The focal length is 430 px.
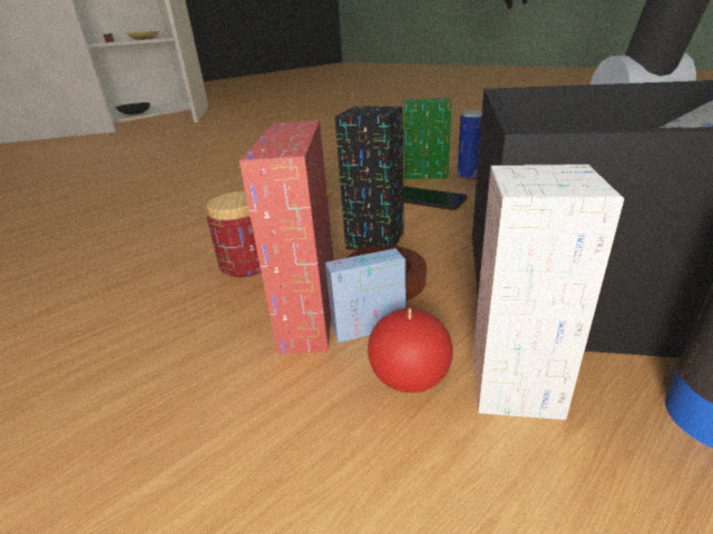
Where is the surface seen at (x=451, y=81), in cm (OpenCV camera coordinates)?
(50.8, -98.9, 228.9)

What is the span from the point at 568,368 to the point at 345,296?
21.6 cm

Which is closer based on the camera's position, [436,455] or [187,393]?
[436,455]

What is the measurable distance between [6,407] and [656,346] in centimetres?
64.1

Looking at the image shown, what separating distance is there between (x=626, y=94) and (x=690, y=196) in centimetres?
25.1

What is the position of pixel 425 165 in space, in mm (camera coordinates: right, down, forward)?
(147, -219, 924)

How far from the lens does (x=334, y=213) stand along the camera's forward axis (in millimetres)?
802

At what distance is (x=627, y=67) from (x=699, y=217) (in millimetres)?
446

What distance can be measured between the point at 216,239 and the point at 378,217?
0.23 metres

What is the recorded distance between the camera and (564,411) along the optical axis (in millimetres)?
363

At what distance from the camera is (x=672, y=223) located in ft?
1.18

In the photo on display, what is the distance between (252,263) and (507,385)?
1.247 feet

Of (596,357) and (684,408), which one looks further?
(596,357)

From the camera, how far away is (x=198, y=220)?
810mm

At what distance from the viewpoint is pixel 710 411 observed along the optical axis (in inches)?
12.91

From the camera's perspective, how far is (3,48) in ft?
4.71

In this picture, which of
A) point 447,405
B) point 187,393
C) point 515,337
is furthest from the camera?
point 187,393

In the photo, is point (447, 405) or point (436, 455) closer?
point (436, 455)

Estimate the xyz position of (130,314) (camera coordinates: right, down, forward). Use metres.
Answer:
(-0.289, 0.061, 0.550)

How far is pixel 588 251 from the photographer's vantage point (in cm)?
28.9

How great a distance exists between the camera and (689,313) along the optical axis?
39.8 cm

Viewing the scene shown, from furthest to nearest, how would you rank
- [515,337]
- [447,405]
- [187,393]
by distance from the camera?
1. [187,393]
2. [447,405]
3. [515,337]

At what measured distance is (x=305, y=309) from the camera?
43.6cm
